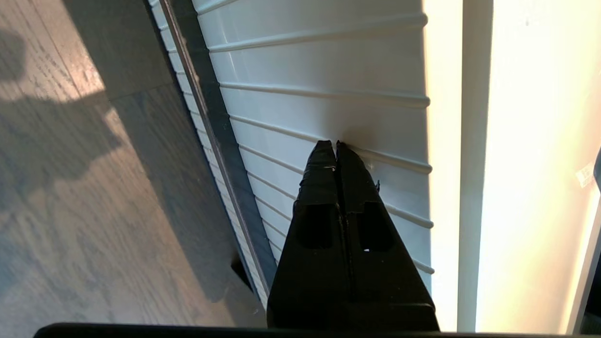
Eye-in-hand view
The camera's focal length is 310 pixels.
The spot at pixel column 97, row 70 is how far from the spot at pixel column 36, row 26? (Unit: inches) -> 2.6
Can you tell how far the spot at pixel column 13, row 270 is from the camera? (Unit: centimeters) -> 38.1
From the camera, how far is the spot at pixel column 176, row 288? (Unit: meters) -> 0.515
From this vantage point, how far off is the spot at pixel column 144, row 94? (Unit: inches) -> 16.5
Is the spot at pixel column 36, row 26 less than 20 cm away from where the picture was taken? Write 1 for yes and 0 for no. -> 0
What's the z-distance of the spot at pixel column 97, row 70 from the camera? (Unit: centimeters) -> 38.0
